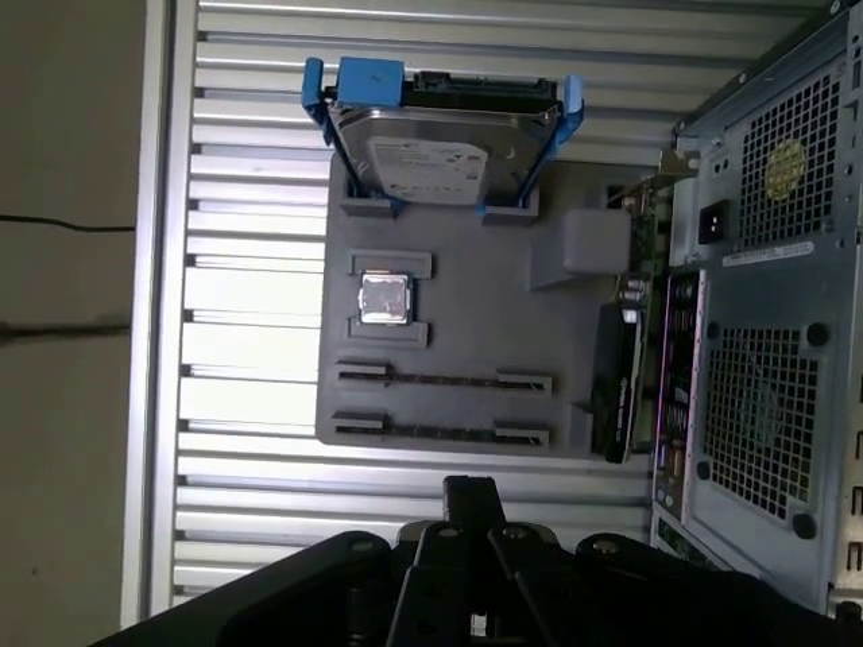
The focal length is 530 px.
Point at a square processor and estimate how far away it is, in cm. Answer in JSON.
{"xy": [384, 293], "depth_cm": 35.8}
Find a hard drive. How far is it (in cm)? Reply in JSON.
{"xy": [429, 138], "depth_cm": 24.7}
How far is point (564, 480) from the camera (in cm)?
37.7
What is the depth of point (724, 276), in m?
0.297
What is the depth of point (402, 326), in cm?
36.2
